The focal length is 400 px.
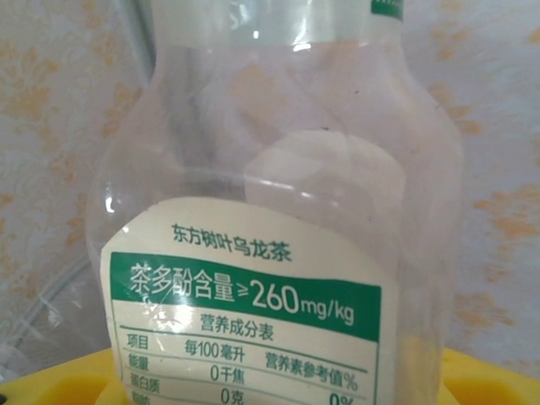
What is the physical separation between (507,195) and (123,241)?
0.287 metres

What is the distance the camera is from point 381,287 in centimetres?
5.7

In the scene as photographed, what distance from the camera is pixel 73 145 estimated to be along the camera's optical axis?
0.984ft

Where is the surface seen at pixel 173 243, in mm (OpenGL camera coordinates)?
(-15, -6, -61)

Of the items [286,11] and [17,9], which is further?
[17,9]

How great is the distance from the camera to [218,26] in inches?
7.62

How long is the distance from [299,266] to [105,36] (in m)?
0.303

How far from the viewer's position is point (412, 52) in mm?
248

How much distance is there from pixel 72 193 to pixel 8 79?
9.4 centimetres

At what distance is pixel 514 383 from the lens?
0.067 meters

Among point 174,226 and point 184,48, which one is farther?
point 184,48

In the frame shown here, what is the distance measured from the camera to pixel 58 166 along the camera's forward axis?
294 mm

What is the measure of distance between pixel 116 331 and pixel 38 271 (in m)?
0.283

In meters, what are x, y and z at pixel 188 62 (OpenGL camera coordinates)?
(-0.042, 0.072, -0.205)

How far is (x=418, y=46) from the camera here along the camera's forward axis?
244mm

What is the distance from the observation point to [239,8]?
0.187 metres

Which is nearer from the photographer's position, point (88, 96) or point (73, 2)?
point (73, 2)

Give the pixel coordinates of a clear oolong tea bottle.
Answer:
(279, 220)
